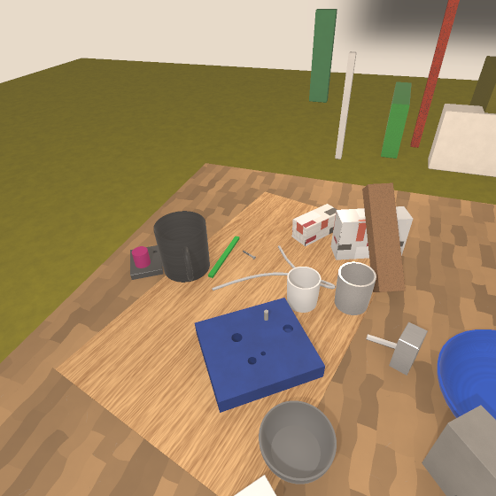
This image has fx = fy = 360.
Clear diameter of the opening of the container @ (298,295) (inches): 2
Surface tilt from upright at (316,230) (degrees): 0
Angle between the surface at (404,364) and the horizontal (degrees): 90
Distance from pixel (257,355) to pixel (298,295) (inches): 5
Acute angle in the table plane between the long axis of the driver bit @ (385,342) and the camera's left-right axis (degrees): 25
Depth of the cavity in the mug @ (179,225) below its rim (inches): 4
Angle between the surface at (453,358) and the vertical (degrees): 42
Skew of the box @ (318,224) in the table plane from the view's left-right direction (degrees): 35
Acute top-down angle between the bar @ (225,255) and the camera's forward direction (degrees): 23
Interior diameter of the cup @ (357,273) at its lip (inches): 2
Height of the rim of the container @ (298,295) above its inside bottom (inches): 2
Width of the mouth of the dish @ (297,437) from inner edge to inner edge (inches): 3
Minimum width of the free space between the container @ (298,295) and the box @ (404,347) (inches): 6
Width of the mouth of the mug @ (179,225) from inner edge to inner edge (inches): 4
